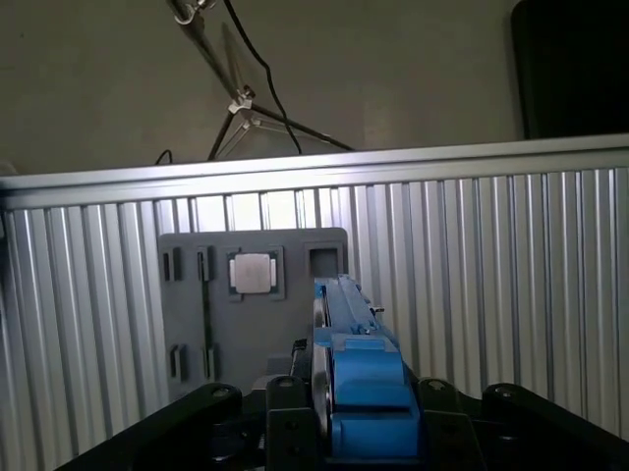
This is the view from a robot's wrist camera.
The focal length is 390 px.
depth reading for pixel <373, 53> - 4.1 feet
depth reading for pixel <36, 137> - 4.1 feet
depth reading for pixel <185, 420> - 0.3 feet
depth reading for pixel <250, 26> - 4.0 feet
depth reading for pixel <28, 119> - 4.1 feet
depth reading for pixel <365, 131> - 4.1 feet
